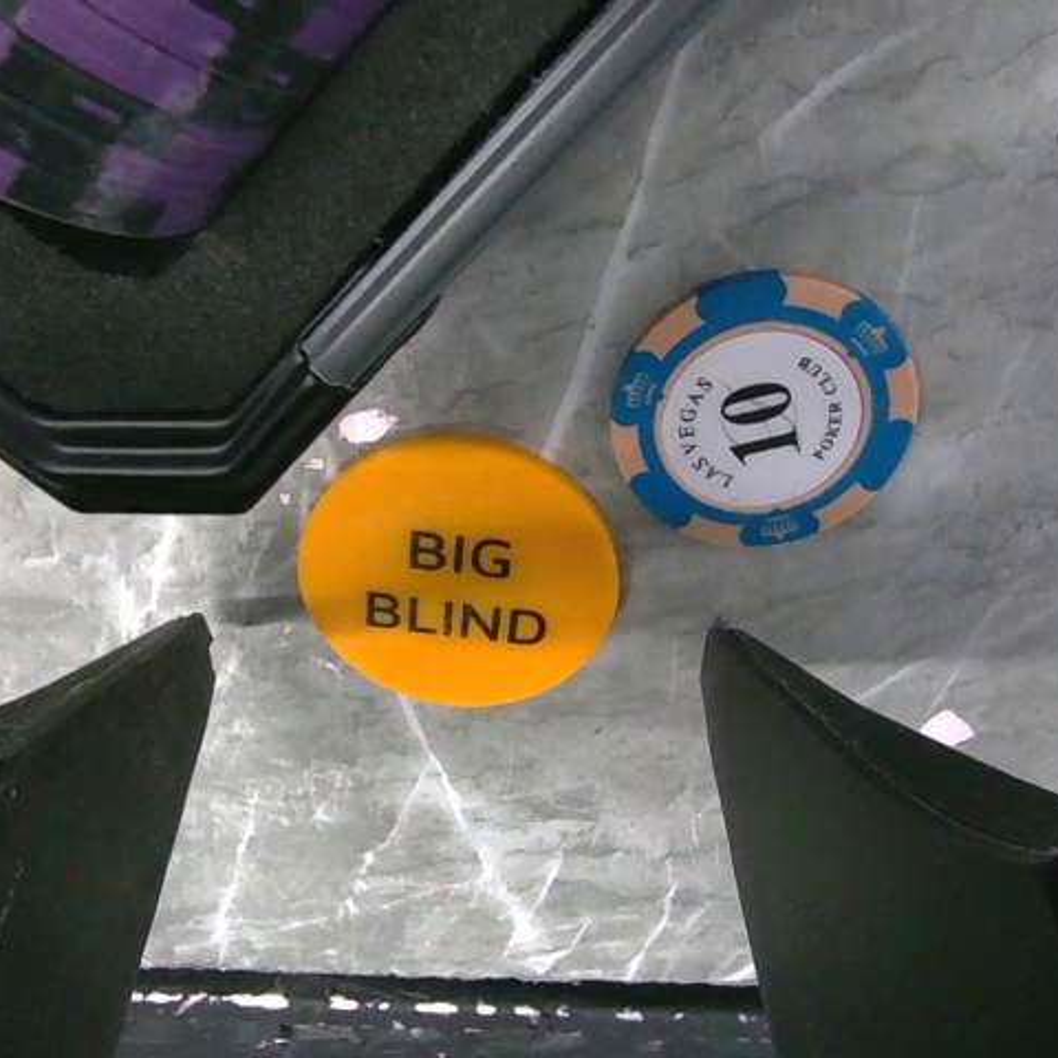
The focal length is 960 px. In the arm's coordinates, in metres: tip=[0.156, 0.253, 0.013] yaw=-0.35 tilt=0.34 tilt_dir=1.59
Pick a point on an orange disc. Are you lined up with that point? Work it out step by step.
Orange disc: at (459, 567)
Spot straight below the gripper: (454, 636)
Error right in the image ~ 0.002 m
Error up in the image ~ 0.013 m
Image right, in the arm's axes = (cos(yaw), sin(yaw)) = (cos(-0.35), sin(-0.35)) = (0.939, -0.343)
Image up, in the arm's axes = (-sin(yaw), cos(yaw)) = (0.343, 0.939)
Move = error right * image right + error up * image up = 0.002 * (0.939, -0.343) + 0.013 * (0.343, 0.939) = (0.006, 0.012) m
Target = tip + move = (0.156, 0.253) + (0.006, 0.012) = (0.162, 0.265) m
Distance to move = sqrt(0.006**2 + 0.012**2) = 0.013 m
Lined up (within 0.02 m)? 0.013 < 0.02, so yes
